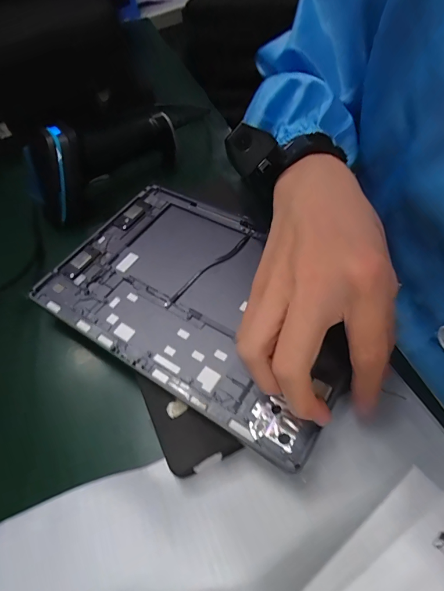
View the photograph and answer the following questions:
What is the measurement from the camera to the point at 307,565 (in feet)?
0.650

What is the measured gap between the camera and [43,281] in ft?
1.024

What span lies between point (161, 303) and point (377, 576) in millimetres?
214

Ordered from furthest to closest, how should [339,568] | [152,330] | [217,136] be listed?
1. [217,136]
2. [152,330]
3. [339,568]

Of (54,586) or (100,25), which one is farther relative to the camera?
(100,25)

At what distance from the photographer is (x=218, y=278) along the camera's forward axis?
30.6 cm

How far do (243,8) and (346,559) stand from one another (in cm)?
89.4

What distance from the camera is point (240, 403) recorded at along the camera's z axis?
23.9 cm

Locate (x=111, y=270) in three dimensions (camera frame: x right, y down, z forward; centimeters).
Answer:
(-9.7, -2.2, 32.0)

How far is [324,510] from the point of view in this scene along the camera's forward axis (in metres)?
0.213

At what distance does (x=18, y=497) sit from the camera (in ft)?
1.441

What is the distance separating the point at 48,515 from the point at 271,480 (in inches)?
5.39

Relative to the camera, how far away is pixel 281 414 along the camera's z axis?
0.763 feet

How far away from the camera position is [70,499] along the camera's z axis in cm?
22.3

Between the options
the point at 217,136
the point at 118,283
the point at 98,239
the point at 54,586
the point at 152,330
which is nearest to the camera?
the point at 54,586

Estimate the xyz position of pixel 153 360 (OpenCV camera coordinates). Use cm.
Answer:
(-5.0, 4.8, 26.5)

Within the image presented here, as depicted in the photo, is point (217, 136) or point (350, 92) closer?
point (350, 92)

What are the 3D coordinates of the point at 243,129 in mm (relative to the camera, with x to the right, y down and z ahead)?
(15, -113, 246)

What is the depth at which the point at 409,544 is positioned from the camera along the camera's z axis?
0.542ft

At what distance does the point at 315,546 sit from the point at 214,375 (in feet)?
0.374

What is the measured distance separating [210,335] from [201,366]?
26 millimetres

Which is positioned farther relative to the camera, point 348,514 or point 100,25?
point 100,25
